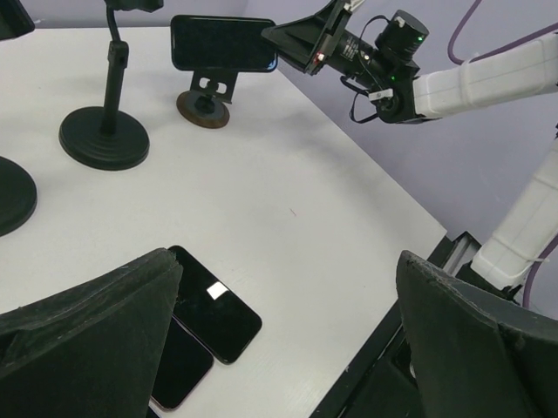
For this image, determine the depth of the phone near (224, 42). Answer in inches. Just the number.
21.6

Report the depth value at the spot at (399, 352). Answer in inches. Just the number.
20.3

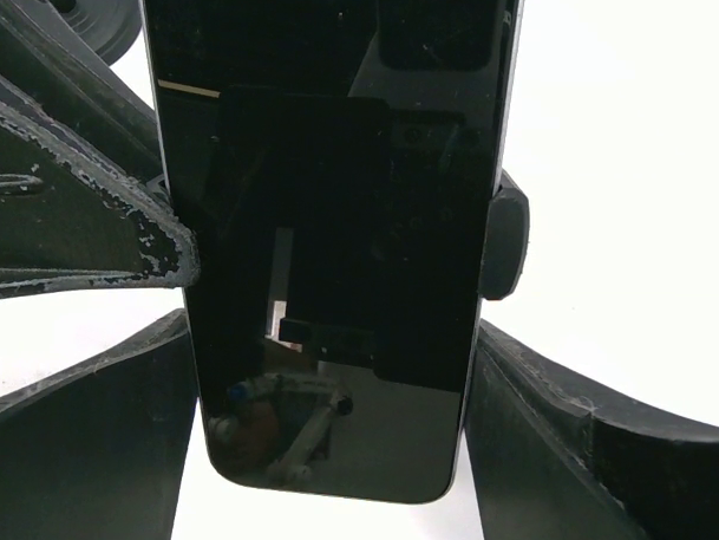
For this image, determine the depth of the phone near (332, 220). Answer in inches. Just the number.
4.2

Report the depth value at the spot at (363, 463). Answer in inches. Just the number.
5.1

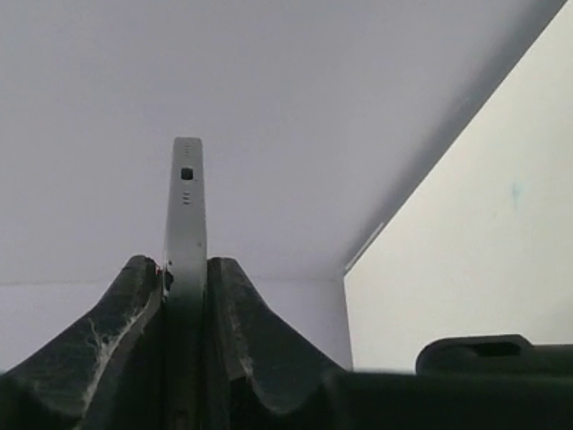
For this image, determine the depth of the slim silver-edged phone near (185, 195). Answer in inches. Just the number.
5.3

Report the depth value at the spot at (349, 415). Answer in inches. Just the number.
1.4

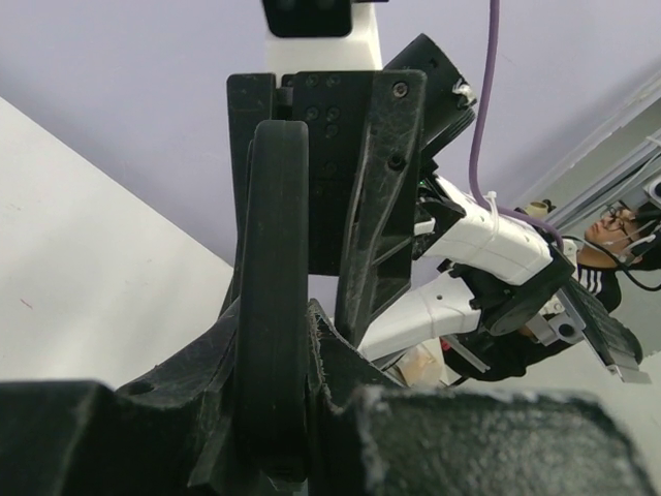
For this image, determine the depth of the spot at (251, 117). Answer in inches. Just the number.
7.9

Report the depth value at the spot at (409, 209). Answer in inches. Just the number.
8.2

